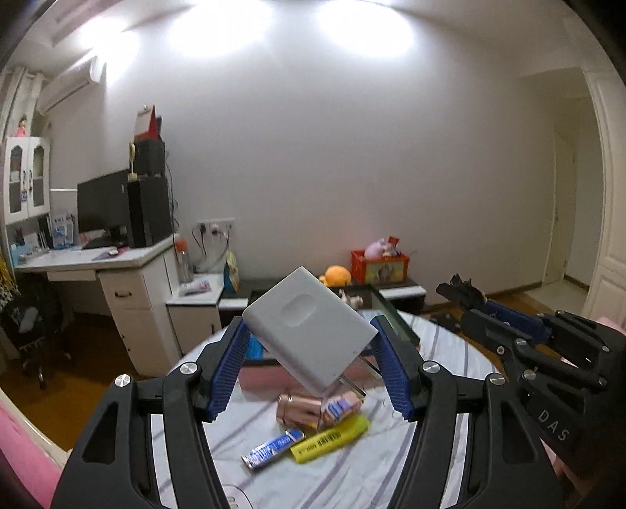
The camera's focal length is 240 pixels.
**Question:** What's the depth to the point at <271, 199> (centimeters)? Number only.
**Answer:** 138.9

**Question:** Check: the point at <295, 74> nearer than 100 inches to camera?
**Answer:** Yes

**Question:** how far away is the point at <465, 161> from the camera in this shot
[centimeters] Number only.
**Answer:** 145.6

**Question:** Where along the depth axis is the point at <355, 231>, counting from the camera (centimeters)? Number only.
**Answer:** 150.8

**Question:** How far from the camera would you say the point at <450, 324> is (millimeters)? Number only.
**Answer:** 1528

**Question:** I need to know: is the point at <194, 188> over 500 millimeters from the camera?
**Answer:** Yes

